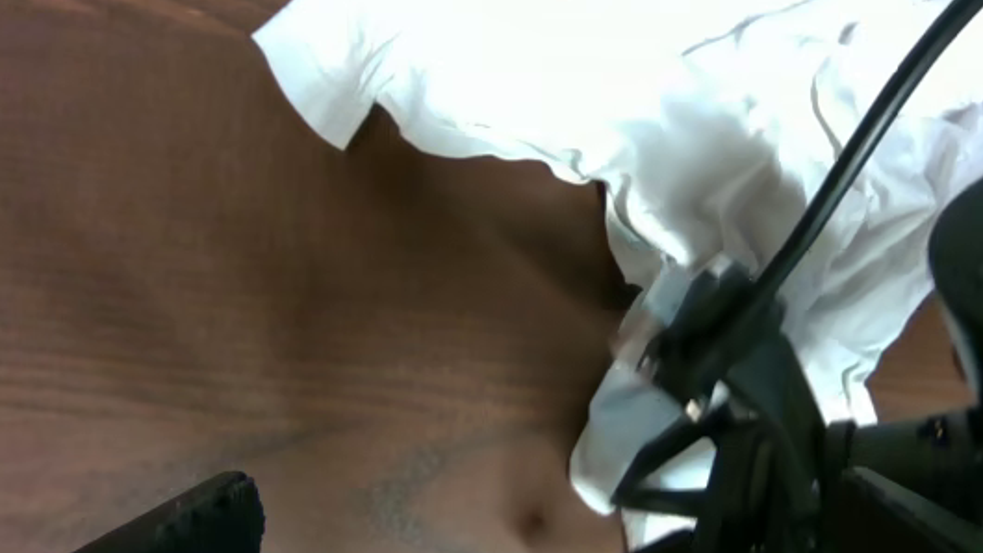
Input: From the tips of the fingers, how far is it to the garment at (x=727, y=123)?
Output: About 304 millimeters.
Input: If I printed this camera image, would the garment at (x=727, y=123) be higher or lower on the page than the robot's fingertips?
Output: Higher.
